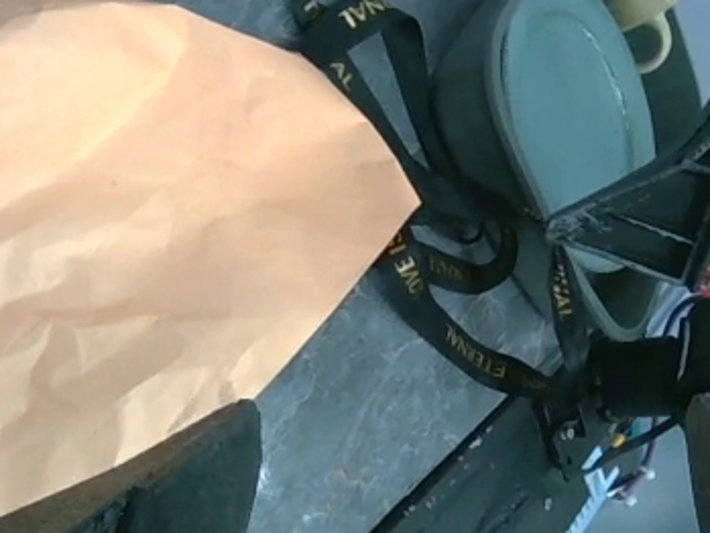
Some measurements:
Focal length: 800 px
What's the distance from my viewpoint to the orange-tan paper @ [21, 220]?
Roughly 24.6cm.
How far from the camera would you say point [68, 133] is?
Roughly 25.9cm.
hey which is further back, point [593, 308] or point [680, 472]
Point [680, 472].
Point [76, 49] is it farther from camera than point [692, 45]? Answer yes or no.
No.
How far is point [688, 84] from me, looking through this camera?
Roughly 73.0cm.
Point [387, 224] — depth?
Roughly 31.2cm.
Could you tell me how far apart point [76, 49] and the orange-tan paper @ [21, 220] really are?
Roughly 5.4cm.
